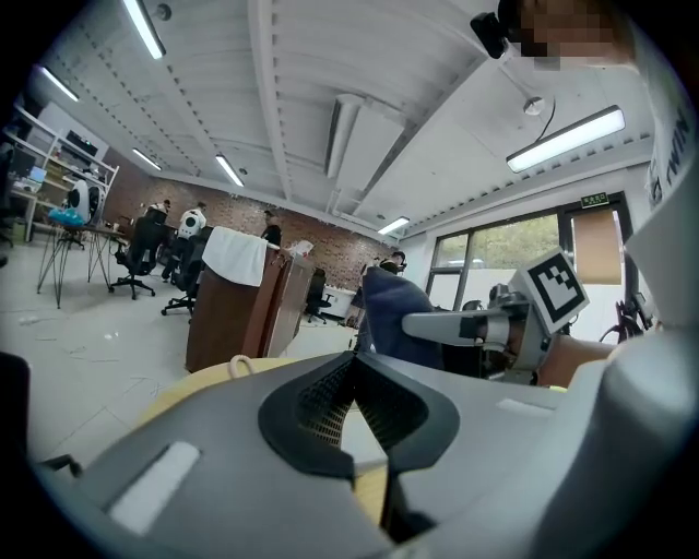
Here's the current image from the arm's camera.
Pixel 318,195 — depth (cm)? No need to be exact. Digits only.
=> 376
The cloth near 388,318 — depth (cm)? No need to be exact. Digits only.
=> 18
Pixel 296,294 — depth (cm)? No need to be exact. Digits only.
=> 140
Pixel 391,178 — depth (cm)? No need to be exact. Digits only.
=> 253
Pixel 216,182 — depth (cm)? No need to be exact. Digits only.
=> 354
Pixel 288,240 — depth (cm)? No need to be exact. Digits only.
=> 406
